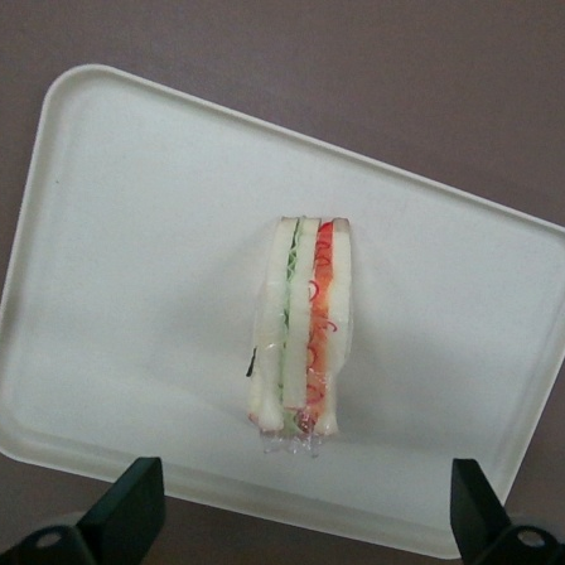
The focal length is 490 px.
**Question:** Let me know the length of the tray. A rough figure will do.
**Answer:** Approximately 38 centimetres

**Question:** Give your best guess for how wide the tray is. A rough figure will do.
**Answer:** Approximately 27 centimetres

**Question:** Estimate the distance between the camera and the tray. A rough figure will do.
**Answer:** Approximately 32 centimetres

